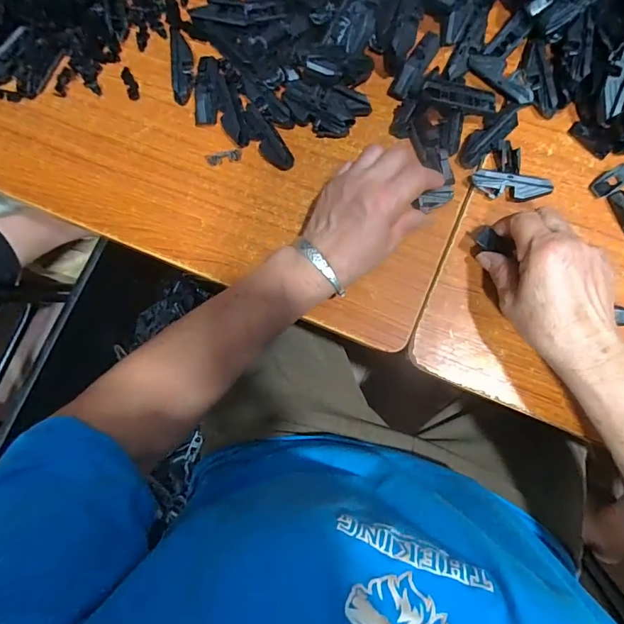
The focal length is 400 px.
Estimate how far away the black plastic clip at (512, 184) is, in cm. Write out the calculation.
Opposite edges: (470, 179), (553, 191)
Actual size ≈ 7.8 cm
Apparent size = √((553 - 470)² + (191 - 179)²) = 84 px
Distance = focal length · actual size / apparent size = 400 · 7.8 / 84 = 37.1 cm
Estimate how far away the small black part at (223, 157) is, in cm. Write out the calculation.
Opposite edges: (206, 160), (242, 153)
Actual size ≈ 3.5 cm
Apparent size = √((242 - 206)² + (160 - 153)²) = 37 px
Distance = focal length · actual size / apparent size = 400 · 3.5 / 37 = 37.8 cm
